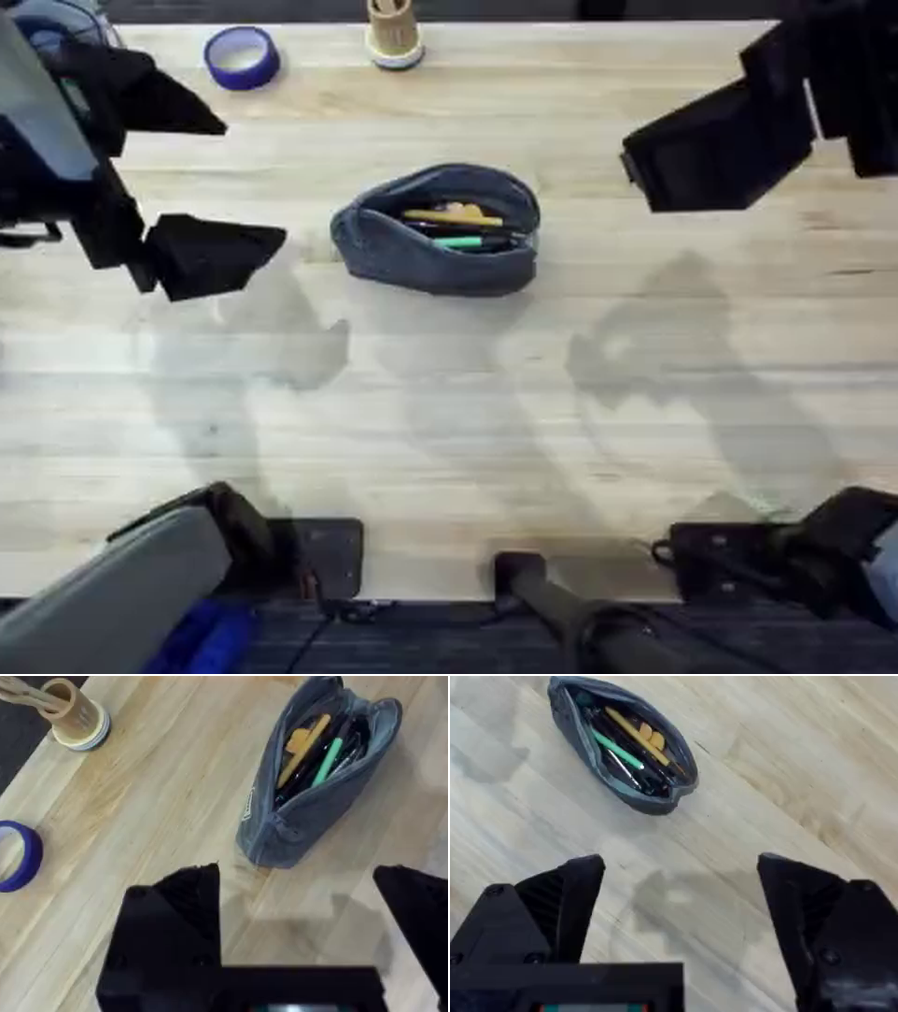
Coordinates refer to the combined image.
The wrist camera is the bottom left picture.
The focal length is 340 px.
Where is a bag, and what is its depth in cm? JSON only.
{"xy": [298, 816], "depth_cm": 35.0}
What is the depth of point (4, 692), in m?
0.412
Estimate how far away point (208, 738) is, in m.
0.471
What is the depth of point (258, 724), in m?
0.463
